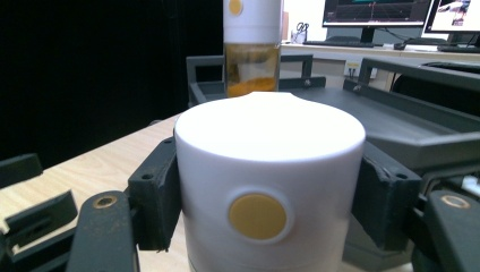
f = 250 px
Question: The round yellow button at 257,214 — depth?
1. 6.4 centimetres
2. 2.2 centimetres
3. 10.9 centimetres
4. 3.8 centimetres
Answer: 1

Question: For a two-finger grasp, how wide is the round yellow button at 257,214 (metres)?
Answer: 0.015 metres

